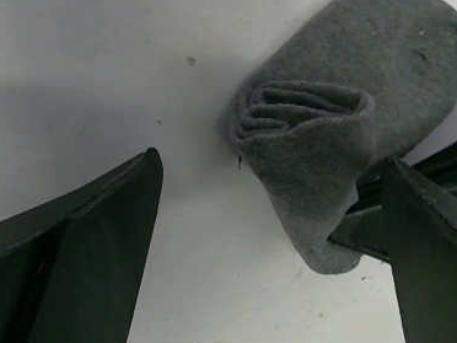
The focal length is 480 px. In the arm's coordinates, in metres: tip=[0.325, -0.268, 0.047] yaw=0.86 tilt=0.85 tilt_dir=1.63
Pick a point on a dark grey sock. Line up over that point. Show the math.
Dark grey sock: pixel (374, 71)
Going straight down, the gripper lands at: (250, 154)
Error right in the picture ≈ 0.069 m
Error up in the picture ≈ 0.015 m
Picture right, in the arm's axes = (cos(yaw), sin(yaw)) = (cos(0.86), sin(0.86)) = (0.652, 0.758)
Picture up, in the arm's axes = (-sin(yaw), cos(yaw)) = (-0.758, 0.652)
Move = error right · picture right + error up · picture up = 0.069 · (0.652, 0.758) + 0.015 · (-0.758, 0.652) = (0.034, 0.062) m
Goal = tip + move = (0.325, -0.268) + (0.034, 0.062) = (0.359, -0.206) m
Length of the move = √(0.034² + 0.062²) = 0.071 m
Lined up before moving (within 0.02 m)? 0.071 ≥ 0.02, so no
